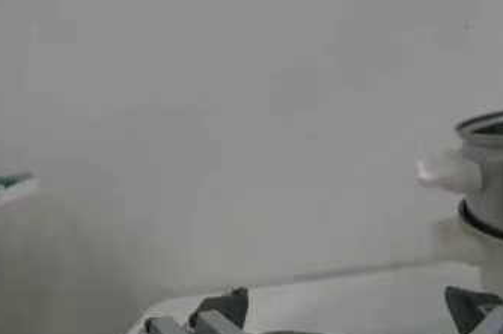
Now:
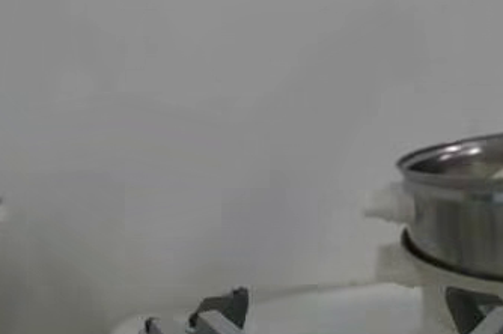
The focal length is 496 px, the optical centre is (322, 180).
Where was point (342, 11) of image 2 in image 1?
out of view
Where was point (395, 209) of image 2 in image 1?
[458, 177]
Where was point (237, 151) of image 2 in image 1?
[273, 124]
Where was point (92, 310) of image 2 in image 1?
[125, 290]
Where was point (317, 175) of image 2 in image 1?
[357, 150]
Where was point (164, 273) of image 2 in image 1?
[198, 252]
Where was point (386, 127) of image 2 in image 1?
[431, 98]
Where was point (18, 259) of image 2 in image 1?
[50, 237]
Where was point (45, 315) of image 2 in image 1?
[78, 294]
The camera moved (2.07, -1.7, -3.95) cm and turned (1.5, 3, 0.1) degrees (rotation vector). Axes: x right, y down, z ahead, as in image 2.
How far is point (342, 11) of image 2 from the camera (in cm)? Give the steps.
Match in image 1: out of view, so can't triangulate
Depth by eye ~ 69.5 cm
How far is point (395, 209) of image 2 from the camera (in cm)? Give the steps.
Match in image 1: (458, 177)
Lens distortion: small
Corrected for the turn = (458, 177) rotated by (-1.5, -3, -0.1) degrees = (430, 190)
Shift in x = 430 - 395 = 35 px
Pixels from centre = 430 - 322 = 108 px
Depth = (focal length * move right - pixels from centre * move ahead) / shift = (496 * 2.07 - 108 * (-3.95)) / 35 = (1026.72 - (-426.6)) / 35 = 1453.32 / 35 = 41.5 cm
